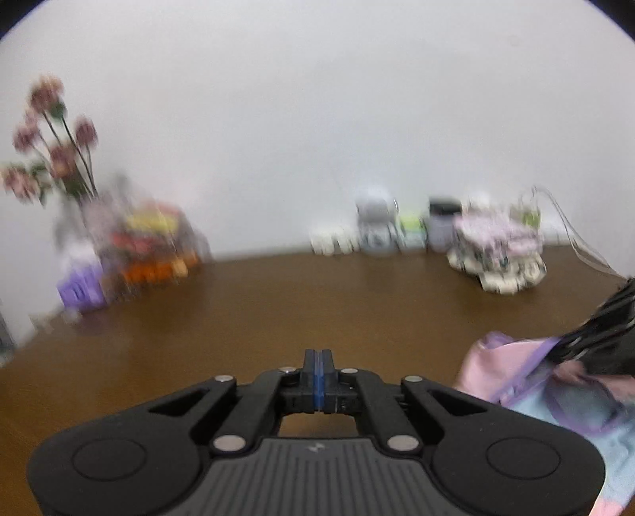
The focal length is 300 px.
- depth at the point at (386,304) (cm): 43.5
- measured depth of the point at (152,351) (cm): 38.1
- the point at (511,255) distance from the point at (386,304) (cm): 22.5
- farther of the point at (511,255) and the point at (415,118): point at (415,118)
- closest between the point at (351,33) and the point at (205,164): point at (351,33)
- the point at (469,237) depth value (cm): 42.9
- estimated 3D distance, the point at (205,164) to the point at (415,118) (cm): 48.8
